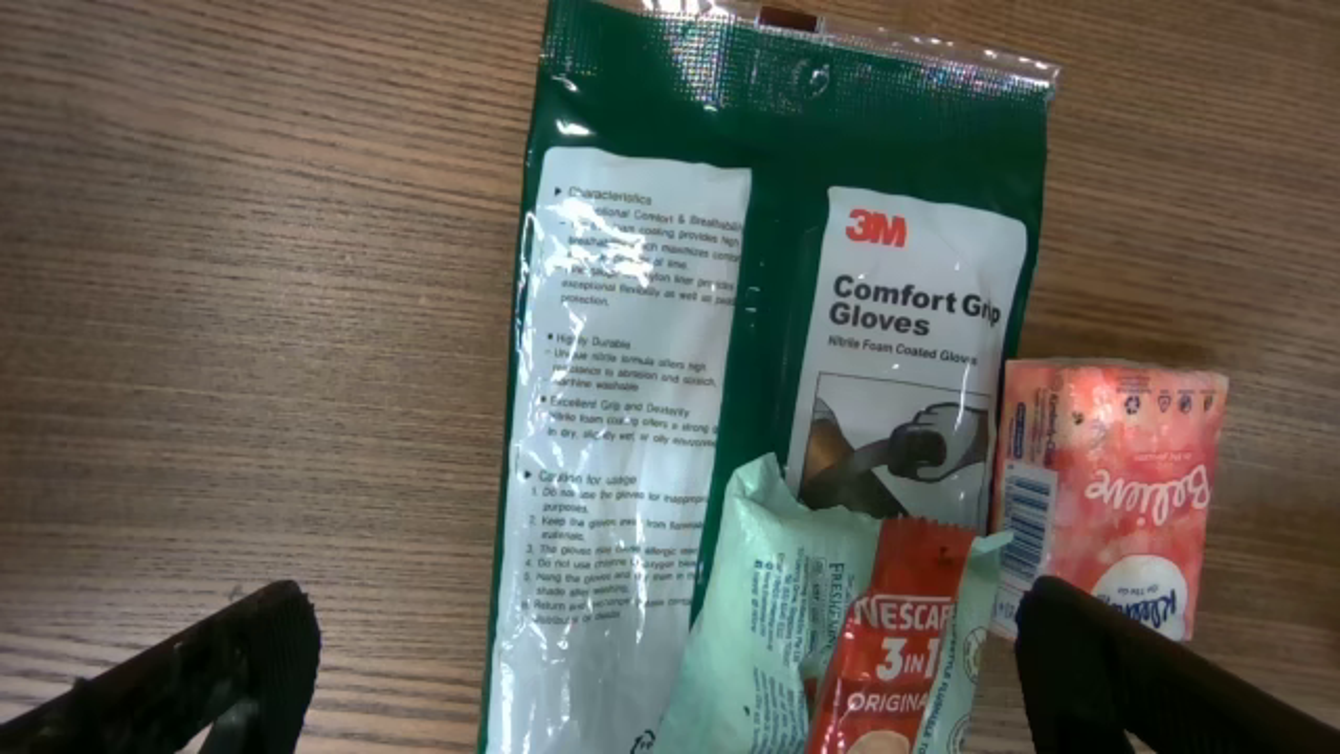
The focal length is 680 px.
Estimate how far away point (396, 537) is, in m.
0.174
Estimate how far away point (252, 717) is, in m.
0.082
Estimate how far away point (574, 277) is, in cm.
16.3
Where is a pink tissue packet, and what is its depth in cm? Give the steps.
Pixel: (1110, 422)
Endpoints: (996, 493), (1206, 515)
Size in pixels = √((1206 − 996)² + (515 − 493)²) = 211 px
Real size ≈ 5.5 cm
Depth = focal length × real size / size in pixels = 680 × 5.5 / 211 = 17.7 cm
